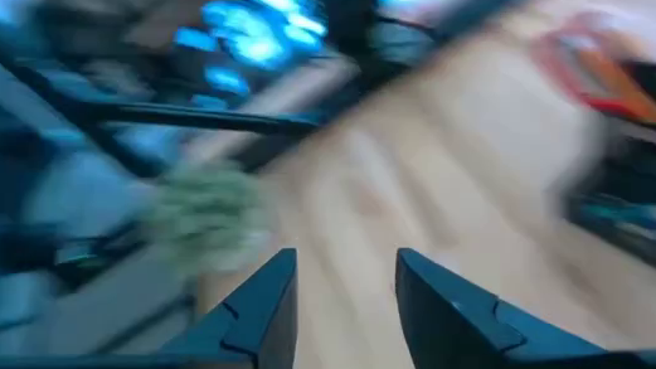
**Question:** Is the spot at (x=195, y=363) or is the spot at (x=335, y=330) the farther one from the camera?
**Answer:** The spot at (x=335, y=330).

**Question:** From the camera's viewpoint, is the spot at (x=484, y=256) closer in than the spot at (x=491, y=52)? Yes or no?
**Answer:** Yes.

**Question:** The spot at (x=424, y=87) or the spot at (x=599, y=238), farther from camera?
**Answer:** The spot at (x=424, y=87).

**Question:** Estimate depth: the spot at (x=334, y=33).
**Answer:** Approx. 59.6cm.

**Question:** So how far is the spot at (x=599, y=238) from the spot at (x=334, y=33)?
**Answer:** Approx. 42.0cm.

